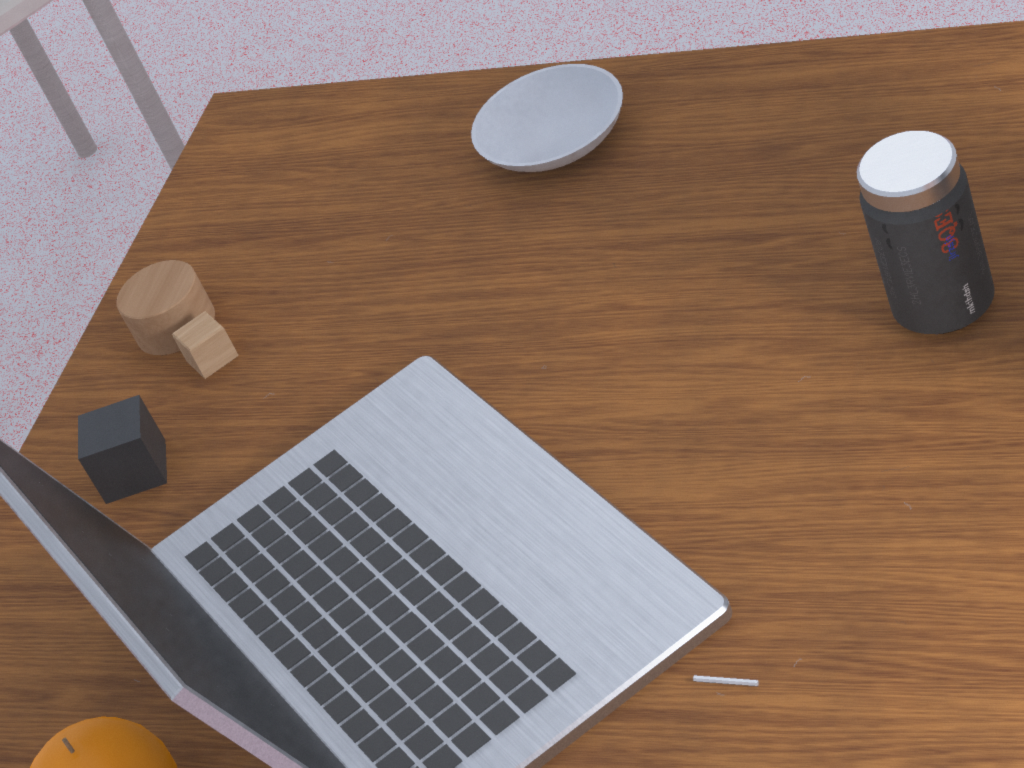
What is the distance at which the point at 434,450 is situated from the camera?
1.454m

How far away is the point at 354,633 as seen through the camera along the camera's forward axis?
4.475 ft

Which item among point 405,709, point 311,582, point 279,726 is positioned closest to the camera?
point 279,726

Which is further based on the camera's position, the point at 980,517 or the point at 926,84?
the point at 926,84

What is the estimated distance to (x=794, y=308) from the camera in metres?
1.462

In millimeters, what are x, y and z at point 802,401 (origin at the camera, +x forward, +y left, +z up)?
(1403, -167, -10)

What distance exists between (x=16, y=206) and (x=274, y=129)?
160.7 cm

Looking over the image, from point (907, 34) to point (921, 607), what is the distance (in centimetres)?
49.9

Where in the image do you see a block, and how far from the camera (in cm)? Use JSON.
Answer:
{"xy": [122, 449], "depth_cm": 150.7}

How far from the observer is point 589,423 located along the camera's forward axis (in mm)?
1446

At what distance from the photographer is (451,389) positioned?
4.886ft

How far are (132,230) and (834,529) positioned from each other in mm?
1989

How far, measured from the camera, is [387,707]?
1316 millimetres

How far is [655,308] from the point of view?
150.2 cm

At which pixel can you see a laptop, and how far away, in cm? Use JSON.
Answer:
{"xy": [390, 590], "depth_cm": 137.9}

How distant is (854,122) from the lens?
157.2 centimetres

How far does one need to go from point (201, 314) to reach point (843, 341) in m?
0.432

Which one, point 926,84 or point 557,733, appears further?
point 926,84

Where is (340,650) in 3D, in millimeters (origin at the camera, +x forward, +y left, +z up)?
(1358, 95, -148)
